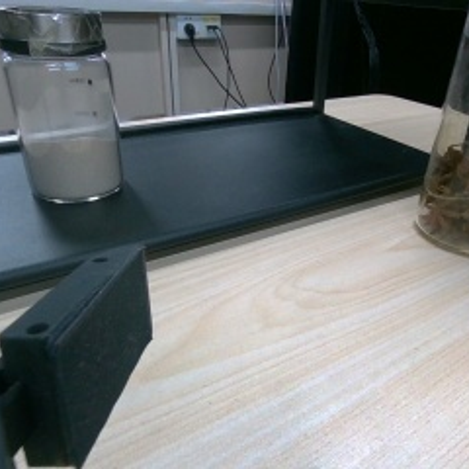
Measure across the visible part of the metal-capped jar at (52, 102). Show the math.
True size ~ 5.4 cm
Endpoints: (13, 110), (111, 92)
Apparent size = sqrt((111 - 13)**2 + (110 - 92)**2) = 100 px
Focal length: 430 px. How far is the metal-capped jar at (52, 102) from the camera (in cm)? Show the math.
Distance from the camera = focal length * true size / apparent size = 430 * 5.4 / 100 = 23.2 cm
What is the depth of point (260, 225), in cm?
27.1
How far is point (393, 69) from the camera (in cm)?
136.7
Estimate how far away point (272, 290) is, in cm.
21.3
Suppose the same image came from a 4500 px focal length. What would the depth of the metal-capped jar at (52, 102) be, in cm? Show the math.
Distance from the camera = focal length * true size / apparent size = 4500 * 5.4 / 100 = 243.0 cm
